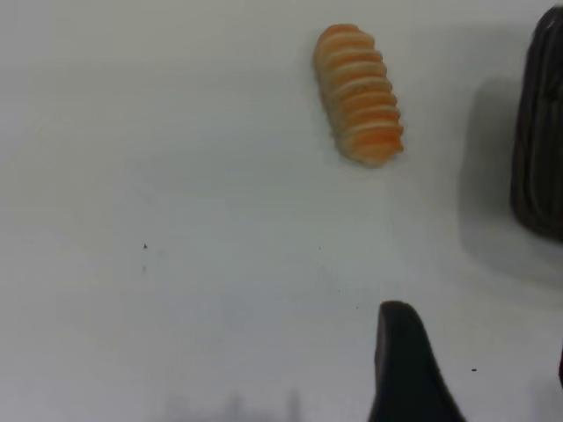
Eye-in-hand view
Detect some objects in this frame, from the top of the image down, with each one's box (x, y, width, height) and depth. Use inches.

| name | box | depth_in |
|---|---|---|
| black basket | [511, 7, 52, 234] | 16.5 |
| bread roll | [313, 24, 90, 142] | 19.5 |

